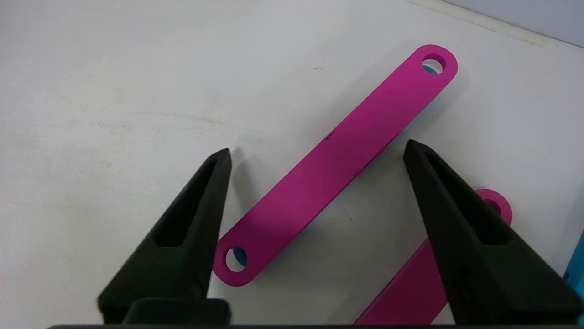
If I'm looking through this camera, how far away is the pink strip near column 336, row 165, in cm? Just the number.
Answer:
11.6
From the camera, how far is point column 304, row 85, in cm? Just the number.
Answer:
13.7
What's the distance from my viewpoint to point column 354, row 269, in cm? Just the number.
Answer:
11.6
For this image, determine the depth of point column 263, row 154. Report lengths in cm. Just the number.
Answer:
13.1
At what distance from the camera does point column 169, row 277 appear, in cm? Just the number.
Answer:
6.9
